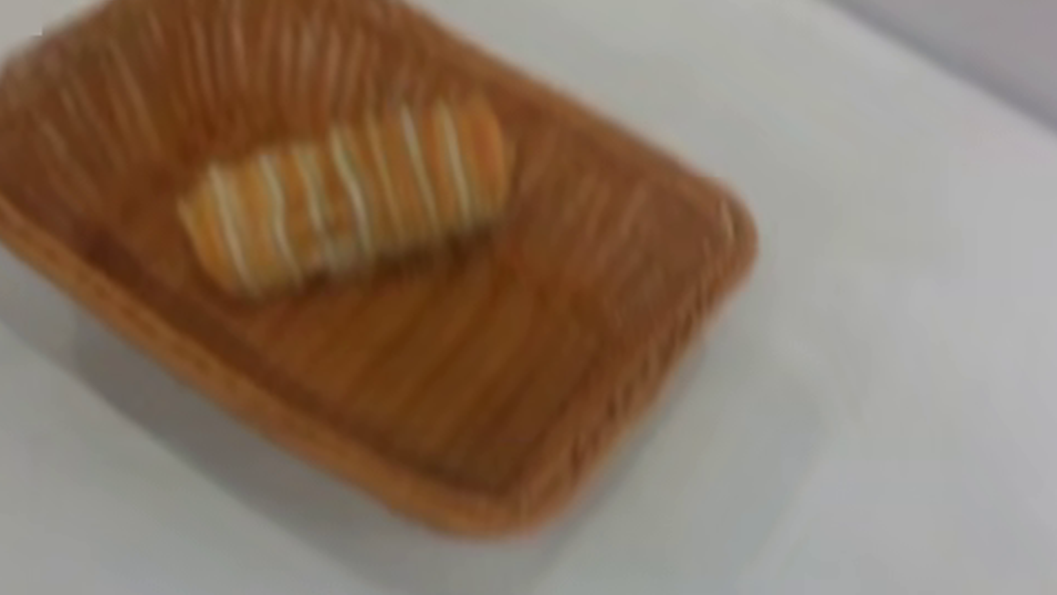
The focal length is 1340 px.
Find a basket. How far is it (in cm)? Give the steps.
Location: (463, 381)
Endpoints: (36, 43), (649, 402)
Size in the image = sqrt((649 - 36)^2 + (402 - 43)^2) = 710 px
True size: about 29.1 cm
Depth = focal length * true size / size in the image = 1340 * 29.1 / 710 = 54.9 cm
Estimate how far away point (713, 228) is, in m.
0.538
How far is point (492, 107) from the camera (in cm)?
58.2
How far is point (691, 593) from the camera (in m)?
0.567
